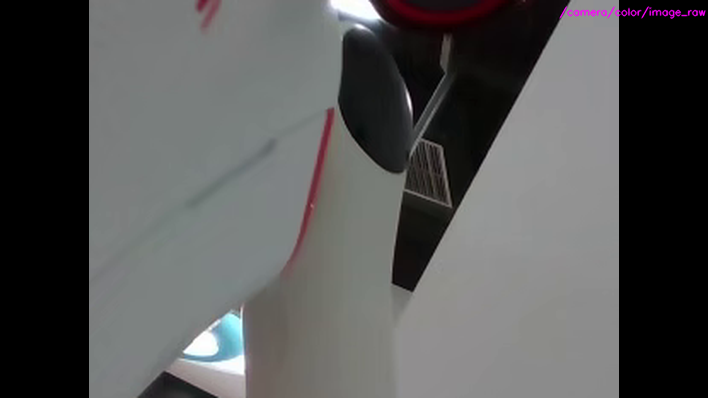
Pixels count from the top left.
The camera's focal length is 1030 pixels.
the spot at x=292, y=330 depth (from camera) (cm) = 41.0
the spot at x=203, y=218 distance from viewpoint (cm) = 33.0
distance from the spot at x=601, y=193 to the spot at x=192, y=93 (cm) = 61.1
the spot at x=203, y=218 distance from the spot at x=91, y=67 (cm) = 10.1
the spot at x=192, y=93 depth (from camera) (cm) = 27.9
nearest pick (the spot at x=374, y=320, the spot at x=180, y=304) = spot at x=180, y=304
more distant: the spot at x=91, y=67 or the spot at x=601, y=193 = spot at x=601, y=193
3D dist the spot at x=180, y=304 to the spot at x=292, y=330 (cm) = 7.8
